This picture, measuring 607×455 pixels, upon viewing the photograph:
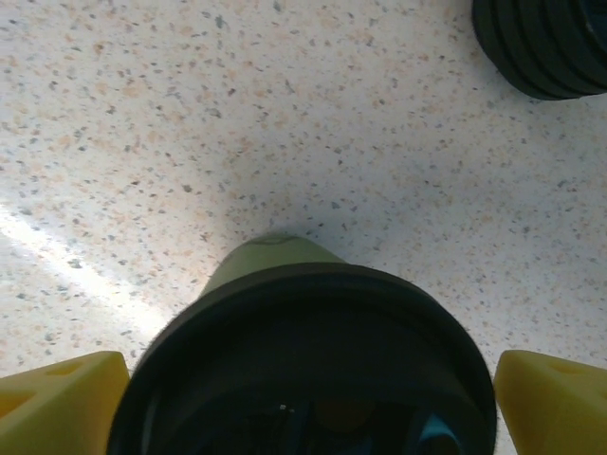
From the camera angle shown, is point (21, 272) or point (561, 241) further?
point (561, 241)

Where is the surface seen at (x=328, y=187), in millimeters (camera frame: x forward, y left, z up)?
(183, -12, 22)

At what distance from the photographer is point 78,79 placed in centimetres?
15.6

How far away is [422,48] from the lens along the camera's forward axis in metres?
0.18

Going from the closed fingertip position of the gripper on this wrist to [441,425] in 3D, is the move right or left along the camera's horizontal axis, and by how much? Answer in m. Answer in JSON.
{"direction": "right", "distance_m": 0.023}

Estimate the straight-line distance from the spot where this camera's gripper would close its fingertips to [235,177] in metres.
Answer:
0.11

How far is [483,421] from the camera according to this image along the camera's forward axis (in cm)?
7.0

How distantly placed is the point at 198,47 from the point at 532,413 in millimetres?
174

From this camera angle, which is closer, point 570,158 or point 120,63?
point 120,63

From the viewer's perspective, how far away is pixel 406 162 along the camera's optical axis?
18.7cm

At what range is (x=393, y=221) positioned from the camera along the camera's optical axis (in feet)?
0.63

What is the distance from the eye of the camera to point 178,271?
0.586 ft

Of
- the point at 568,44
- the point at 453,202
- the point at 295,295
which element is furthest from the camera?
the point at 453,202

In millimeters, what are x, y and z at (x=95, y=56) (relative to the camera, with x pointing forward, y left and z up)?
(156, 89, 74)

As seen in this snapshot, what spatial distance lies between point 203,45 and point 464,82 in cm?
12.6

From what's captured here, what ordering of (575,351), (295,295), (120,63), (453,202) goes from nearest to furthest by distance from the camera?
1. (295,295)
2. (120,63)
3. (453,202)
4. (575,351)

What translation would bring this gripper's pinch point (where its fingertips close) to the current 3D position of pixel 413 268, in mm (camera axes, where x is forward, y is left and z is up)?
(106, -57, 15)

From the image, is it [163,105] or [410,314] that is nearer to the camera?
[410,314]

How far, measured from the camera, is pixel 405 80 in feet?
0.59

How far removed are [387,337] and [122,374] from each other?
0.07m

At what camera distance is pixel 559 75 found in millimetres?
148

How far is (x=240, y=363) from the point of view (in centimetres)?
6.1

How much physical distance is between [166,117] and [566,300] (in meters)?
0.24

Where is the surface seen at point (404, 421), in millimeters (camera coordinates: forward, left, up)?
(65, -17, -33)

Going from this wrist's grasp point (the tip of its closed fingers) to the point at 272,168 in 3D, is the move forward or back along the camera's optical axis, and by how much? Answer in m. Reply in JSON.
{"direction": "forward", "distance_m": 0.083}

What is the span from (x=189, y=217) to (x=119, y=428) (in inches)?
4.60

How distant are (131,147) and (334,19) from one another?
108 millimetres
